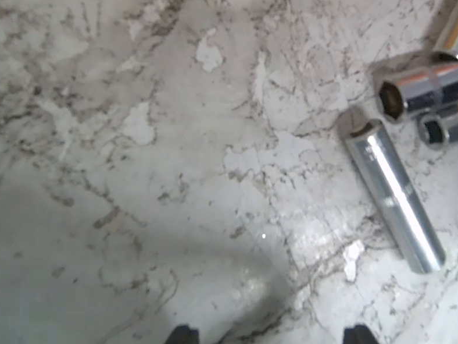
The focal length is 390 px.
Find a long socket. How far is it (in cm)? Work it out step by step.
Position in the image: (370, 146)
Opposite edges: (361, 128), (433, 270)
Size in the image = √((433 - 361)² + (270 - 128)²) = 159 px
Actual size ≈ 4.7 cm
Distance from the camera = focal length · actual size / size in the image = 390 · 4.7 / 159 = 11.5 cm
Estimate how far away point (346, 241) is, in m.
0.115
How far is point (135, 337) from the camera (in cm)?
9.7
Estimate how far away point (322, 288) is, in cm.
11.3
